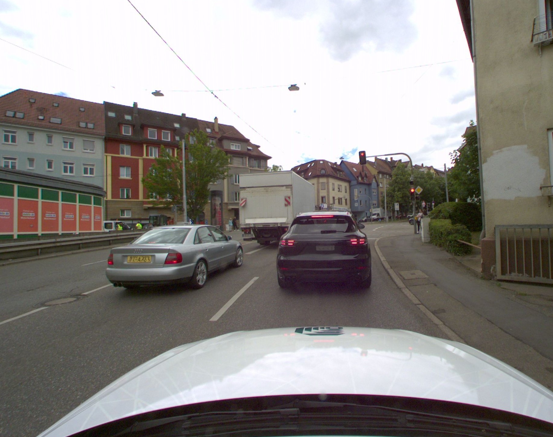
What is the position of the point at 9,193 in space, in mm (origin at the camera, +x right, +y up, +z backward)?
(-11550, 1106, -14711)

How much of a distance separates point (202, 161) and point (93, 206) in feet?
35.9

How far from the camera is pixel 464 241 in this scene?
7205 millimetres

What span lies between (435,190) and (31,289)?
70663mm

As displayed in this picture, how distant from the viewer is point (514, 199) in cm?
542

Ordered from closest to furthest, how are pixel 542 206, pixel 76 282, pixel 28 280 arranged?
pixel 542 206 → pixel 76 282 → pixel 28 280

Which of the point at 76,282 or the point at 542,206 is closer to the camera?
the point at 542,206

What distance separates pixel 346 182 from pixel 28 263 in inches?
2755

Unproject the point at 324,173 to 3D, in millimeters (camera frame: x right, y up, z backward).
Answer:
(11838, 10522, -68451)

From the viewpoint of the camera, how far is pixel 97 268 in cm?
1019

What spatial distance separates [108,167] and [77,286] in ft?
147

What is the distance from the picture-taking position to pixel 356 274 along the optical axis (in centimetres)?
552

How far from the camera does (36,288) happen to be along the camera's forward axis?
7.65 m

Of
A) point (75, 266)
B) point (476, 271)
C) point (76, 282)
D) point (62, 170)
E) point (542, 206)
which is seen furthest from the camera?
point (62, 170)

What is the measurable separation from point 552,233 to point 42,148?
174 ft

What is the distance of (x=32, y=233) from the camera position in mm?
15728

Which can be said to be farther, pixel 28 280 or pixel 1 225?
pixel 1 225

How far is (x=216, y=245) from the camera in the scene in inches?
304

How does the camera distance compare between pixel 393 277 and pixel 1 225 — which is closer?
pixel 393 277

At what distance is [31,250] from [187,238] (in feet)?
34.3

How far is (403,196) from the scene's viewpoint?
60.7 m

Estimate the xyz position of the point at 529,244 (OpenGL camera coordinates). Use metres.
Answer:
(4.99, -0.51, -5.18)

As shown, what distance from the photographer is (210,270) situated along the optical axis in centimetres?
728
